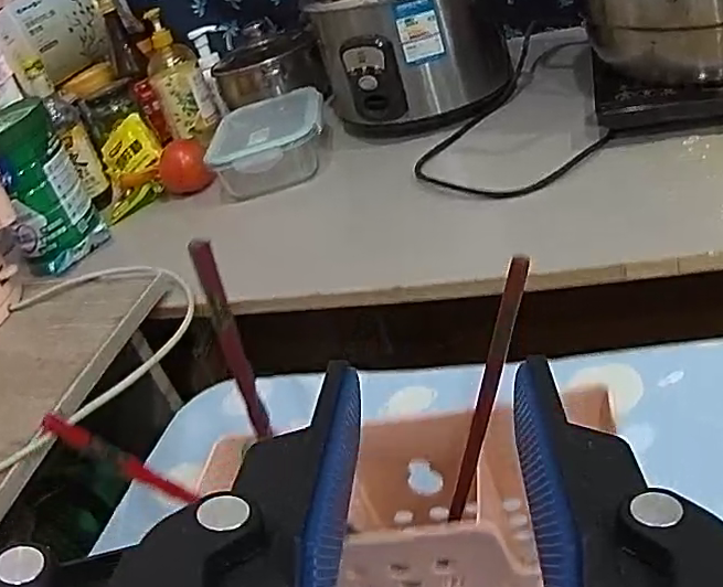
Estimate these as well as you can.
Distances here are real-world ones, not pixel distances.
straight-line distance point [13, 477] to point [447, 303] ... 0.409 m
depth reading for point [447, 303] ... 0.624 m
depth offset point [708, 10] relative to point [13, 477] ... 0.074 m
